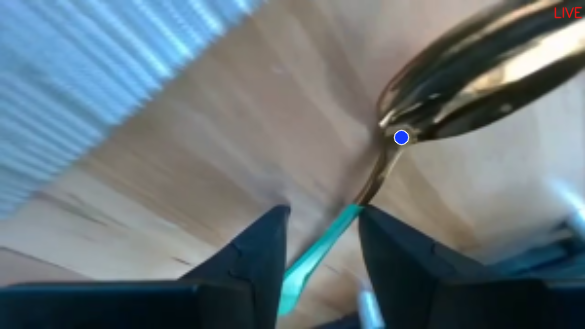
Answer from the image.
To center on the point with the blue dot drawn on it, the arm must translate right.
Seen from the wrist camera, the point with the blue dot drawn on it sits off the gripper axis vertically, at 3.4cm up.
